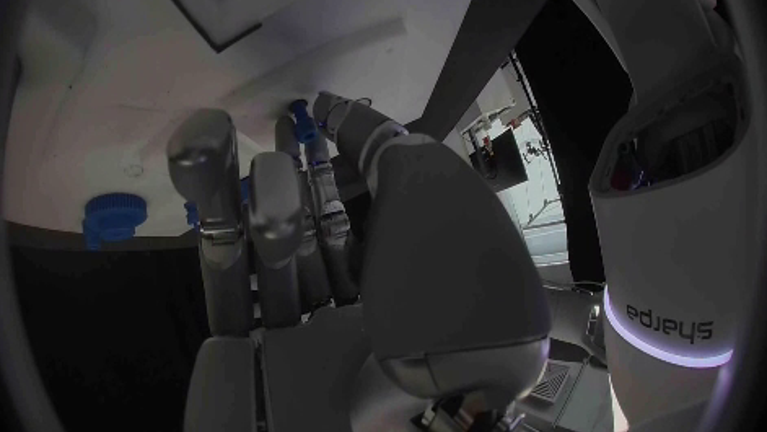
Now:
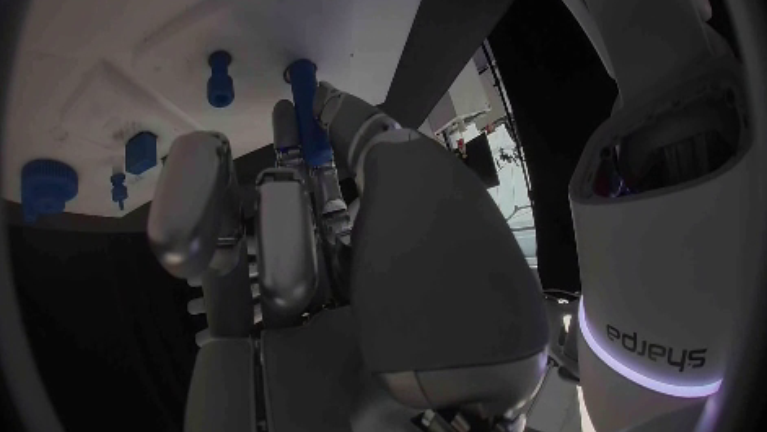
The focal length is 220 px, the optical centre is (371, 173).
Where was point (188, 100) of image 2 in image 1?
[260, 138]
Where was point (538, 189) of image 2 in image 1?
[566, 183]
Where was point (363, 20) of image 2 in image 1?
[410, 62]
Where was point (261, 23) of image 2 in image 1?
[332, 77]
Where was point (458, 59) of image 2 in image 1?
[484, 75]
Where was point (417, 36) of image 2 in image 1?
[451, 65]
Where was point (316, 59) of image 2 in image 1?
[372, 97]
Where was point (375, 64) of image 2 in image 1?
[416, 92]
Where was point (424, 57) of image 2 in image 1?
[456, 79]
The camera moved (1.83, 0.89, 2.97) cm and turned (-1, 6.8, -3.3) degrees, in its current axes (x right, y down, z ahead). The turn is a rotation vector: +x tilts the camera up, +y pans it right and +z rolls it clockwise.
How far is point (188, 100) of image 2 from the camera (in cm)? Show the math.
Same point in image 1: (260, 138)
Lens distortion: too large to triangulate
Depth ≈ 10.5 cm
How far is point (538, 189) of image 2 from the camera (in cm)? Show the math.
Same point in image 1: (566, 183)
Lens distortion: too large to triangulate
Depth ≈ 94.0 cm
